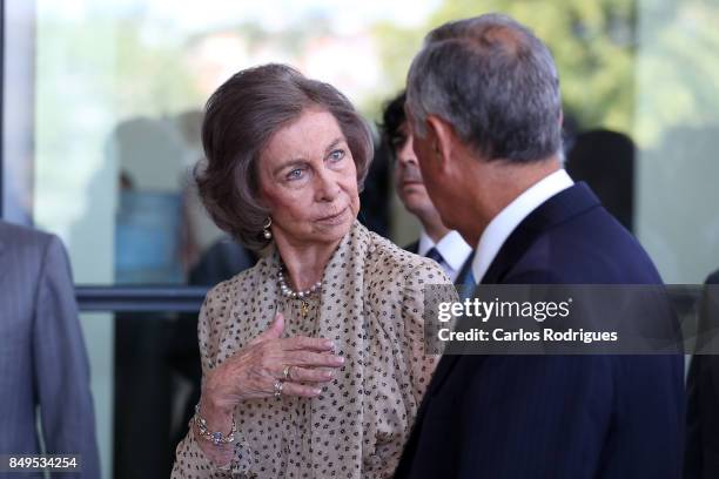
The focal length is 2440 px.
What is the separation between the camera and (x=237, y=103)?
16.6ft

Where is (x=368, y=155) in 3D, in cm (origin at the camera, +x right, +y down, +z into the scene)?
(2, -18, 530)

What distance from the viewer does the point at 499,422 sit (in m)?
3.44

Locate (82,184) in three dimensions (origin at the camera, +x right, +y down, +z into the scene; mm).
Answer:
(-1233, -243, 10852)

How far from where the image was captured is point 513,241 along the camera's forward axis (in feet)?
12.0

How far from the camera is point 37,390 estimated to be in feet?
21.2

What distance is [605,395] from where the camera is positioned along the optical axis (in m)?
3.43

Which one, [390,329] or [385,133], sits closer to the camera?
[390,329]

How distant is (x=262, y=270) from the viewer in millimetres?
5301

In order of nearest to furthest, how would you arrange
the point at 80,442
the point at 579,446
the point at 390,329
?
the point at 579,446
the point at 390,329
the point at 80,442

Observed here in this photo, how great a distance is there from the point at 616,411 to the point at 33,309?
3.17 metres

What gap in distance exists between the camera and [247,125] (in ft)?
16.6

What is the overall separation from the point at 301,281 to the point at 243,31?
5.82 meters

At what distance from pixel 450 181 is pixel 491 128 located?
0.16 m

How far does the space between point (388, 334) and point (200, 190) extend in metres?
0.76

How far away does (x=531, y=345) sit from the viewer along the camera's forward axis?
3539mm

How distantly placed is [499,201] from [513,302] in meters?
0.16

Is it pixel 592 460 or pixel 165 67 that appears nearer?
pixel 592 460

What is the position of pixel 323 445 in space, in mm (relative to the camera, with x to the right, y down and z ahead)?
(-70, 403, 4762)

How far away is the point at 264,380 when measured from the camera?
4.71 meters

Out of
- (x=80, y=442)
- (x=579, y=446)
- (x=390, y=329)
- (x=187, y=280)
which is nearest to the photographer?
(x=579, y=446)

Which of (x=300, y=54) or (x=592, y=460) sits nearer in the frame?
(x=592, y=460)

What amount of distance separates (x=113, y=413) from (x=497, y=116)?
7349 millimetres
